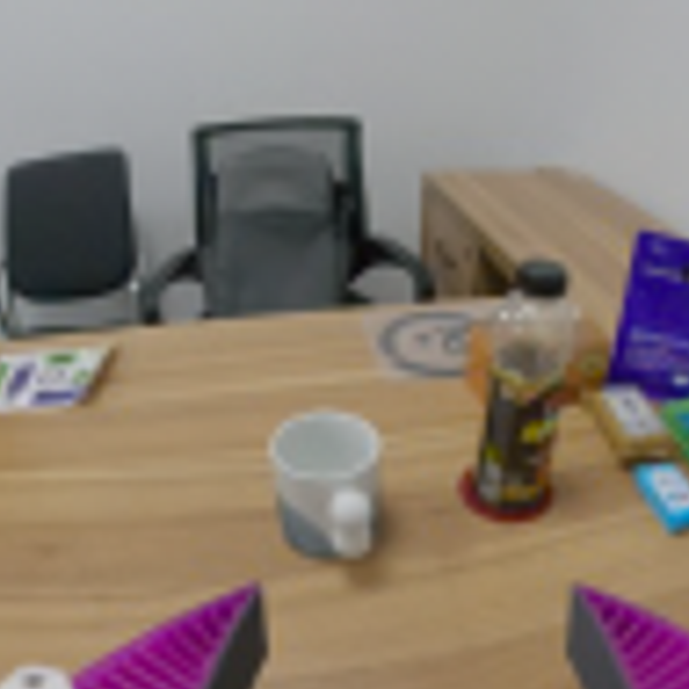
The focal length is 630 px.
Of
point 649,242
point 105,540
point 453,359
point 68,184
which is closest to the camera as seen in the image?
point 105,540

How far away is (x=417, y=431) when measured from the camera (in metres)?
0.67

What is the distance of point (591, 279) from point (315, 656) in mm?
813

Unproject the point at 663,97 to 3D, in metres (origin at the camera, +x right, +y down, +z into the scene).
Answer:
(0.719, -0.581, 1.251)

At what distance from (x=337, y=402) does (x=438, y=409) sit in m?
0.11

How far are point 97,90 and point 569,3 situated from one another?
1.40 meters

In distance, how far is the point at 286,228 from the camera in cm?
142.6

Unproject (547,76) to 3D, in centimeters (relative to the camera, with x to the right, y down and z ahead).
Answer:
(60.6, -83.8, 176.6)

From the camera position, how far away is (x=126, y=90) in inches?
66.65

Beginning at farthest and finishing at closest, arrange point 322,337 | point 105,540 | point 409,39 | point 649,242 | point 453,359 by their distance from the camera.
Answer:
1. point 409,39
2. point 322,337
3. point 453,359
4. point 649,242
5. point 105,540

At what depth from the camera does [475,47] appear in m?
1.78

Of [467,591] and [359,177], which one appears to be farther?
[359,177]

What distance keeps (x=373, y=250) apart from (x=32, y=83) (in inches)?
46.08

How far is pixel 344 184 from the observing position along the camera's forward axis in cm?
151.5

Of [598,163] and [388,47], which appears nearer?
[598,163]

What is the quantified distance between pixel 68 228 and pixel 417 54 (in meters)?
1.12

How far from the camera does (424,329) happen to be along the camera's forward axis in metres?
0.86

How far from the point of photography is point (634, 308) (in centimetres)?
68.8

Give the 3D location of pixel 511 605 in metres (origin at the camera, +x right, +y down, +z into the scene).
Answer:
(0.129, 0.209, 0.463)

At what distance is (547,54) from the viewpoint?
173.8 cm

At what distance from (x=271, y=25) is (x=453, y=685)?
1.75 m

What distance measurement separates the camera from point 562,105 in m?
1.71

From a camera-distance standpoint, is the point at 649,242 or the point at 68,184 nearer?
the point at 649,242
